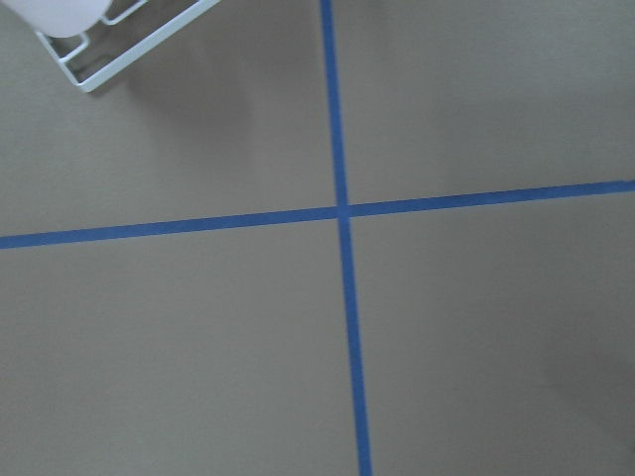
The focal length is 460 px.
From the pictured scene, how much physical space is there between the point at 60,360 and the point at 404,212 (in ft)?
0.99

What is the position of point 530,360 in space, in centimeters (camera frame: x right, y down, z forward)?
(16.7, 9.4, 36.2)

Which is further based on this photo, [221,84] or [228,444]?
[221,84]

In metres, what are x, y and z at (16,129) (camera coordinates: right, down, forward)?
(-0.256, -0.095, 0.390)

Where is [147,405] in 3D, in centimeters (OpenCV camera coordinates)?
(-13.6, 13.1, 36.7)

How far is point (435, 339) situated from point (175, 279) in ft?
0.70

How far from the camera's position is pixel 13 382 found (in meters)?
0.37

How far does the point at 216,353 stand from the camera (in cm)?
36.9

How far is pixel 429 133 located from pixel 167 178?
0.22m

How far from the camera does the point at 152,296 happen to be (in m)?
0.37

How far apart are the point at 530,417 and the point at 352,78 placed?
1.007ft

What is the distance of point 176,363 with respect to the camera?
369 mm

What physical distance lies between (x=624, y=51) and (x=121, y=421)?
511 mm

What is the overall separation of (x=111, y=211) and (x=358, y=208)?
0.20m

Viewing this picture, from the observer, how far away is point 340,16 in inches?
15.42

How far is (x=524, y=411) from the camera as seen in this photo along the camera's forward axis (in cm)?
35.9

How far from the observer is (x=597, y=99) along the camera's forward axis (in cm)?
37.9

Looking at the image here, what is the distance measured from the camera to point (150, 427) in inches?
14.37

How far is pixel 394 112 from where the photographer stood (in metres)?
0.38

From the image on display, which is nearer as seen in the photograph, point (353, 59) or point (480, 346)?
point (480, 346)
